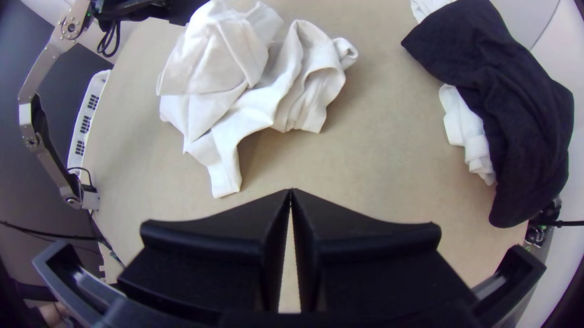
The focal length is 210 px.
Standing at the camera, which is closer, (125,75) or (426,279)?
(426,279)

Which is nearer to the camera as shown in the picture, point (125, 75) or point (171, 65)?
point (171, 65)

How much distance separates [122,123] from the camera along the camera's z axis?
1.366 feet

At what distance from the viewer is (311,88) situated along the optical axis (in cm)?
19.1

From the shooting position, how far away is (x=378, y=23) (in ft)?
0.866

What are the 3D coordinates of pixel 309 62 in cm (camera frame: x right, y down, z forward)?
(1.6, -7.2, 18.5)

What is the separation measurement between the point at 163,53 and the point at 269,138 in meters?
0.399

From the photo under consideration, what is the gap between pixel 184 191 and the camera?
0.291 meters

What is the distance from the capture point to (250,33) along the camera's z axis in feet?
0.488

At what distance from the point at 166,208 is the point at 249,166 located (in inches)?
7.10

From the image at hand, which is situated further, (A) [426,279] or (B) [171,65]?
(B) [171,65]

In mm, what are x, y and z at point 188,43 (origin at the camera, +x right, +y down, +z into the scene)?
(-91, -84, 153)

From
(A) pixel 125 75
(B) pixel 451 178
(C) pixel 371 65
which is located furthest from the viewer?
(A) pixel 125 75

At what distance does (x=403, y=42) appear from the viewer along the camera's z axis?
227 millimetres

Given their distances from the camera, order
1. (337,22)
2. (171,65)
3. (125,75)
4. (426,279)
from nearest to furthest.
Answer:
1. (426,279)
2. (171,65)
3. (337,22)
4. (125,75)

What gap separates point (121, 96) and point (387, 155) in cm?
67.6

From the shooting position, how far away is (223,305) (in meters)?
0.029

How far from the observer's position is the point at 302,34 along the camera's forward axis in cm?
19.1

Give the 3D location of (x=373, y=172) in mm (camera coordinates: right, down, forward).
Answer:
(90, 37, 218)

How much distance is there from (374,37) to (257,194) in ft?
0.885

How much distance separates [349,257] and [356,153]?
0.199 m

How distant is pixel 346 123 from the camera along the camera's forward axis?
24.2 centimetres

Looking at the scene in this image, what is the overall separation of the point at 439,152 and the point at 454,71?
0.311 ft
